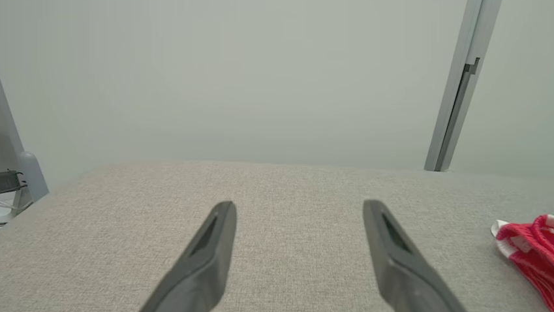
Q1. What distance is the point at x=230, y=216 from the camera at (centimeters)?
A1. 9.7cm.

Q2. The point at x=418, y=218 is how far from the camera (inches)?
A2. 12.6in.

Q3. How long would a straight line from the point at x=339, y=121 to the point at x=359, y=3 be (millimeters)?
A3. 235mm.

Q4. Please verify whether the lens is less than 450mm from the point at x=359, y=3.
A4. Nope.

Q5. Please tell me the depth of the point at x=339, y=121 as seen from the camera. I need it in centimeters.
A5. 72.0cm.

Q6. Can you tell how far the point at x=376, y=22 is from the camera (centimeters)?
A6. 64.0cm.

